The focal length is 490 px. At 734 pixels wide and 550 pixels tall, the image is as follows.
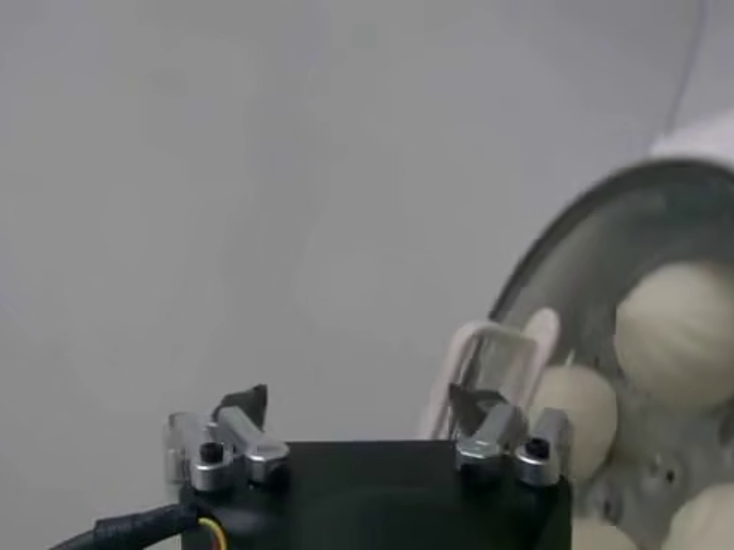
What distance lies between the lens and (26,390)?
0.544m

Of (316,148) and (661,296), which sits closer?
(661,296)

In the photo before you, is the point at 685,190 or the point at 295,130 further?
the point at 295,130

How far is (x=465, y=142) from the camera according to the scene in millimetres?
606

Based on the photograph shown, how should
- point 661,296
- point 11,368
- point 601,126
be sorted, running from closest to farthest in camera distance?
1. point 661,296
2. point 11,368
3. point 601,126

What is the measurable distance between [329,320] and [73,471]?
35.0 cm

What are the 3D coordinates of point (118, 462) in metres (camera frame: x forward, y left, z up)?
(0.555, 0.293, -0.221)

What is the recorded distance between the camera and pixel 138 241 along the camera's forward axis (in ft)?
1.842

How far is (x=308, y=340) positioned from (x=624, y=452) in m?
0.357

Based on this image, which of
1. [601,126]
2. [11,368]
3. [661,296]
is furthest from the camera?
[601,126]

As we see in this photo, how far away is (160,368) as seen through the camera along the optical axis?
1.844 feet

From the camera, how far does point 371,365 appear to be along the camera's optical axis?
23.23 inches

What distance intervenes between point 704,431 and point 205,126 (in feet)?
1.785

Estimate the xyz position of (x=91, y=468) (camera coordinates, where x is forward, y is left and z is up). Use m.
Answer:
(0.552, 0.324, -0.228)

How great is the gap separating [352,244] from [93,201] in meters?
0.311

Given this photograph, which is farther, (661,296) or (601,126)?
(601,126)

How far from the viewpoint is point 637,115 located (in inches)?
24.91

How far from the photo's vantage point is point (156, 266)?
56.3 cm

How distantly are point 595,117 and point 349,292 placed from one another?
37.4 cm

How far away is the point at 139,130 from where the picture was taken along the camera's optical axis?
0.565 meters

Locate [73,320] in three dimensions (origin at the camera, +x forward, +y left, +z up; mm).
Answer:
(552, 345, -53)

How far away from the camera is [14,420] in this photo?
0.542m

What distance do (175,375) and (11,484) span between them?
230 mm
